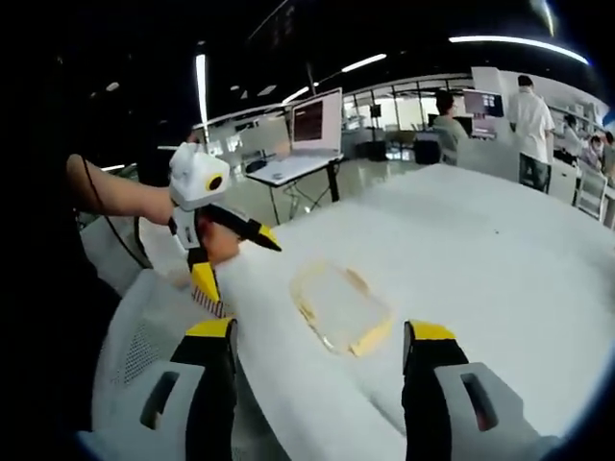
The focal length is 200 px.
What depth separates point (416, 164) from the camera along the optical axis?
378.9 centimetres

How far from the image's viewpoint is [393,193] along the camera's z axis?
68.6cm

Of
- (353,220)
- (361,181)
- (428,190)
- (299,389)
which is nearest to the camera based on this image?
(299,389)

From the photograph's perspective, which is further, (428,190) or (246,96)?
(246,96)

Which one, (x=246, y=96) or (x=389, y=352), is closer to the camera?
(x=389, y=352)

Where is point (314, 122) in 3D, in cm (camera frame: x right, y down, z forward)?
(-0.1, -43.2, 70.6)

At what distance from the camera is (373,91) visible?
150.93 inches

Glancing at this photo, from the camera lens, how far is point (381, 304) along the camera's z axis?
0.294m

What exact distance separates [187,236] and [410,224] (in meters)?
0.484

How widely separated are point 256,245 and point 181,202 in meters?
0.331

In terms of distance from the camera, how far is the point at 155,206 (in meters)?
0.225

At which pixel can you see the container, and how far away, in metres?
(341, 309), 0.304 metres

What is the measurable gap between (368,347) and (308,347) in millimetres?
83

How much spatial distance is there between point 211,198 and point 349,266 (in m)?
0.277

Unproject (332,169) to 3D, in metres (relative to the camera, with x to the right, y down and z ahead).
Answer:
(0.073, -0.278, 0.851)

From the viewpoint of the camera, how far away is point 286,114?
4.491m

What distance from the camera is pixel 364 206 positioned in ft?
2.072

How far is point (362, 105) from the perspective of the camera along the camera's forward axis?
412.0 cm
